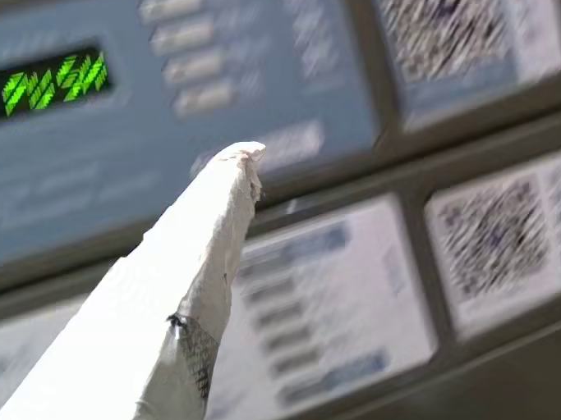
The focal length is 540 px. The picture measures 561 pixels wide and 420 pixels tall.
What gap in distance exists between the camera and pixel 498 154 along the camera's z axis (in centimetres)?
26.9

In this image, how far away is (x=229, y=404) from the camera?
0.28 meters

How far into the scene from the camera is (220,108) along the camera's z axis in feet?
0.89

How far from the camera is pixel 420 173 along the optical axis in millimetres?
268

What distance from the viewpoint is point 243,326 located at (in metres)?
0.27

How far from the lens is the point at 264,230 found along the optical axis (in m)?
0.27

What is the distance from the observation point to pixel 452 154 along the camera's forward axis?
0.27 metres

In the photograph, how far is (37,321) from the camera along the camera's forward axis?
27.0 centimetres
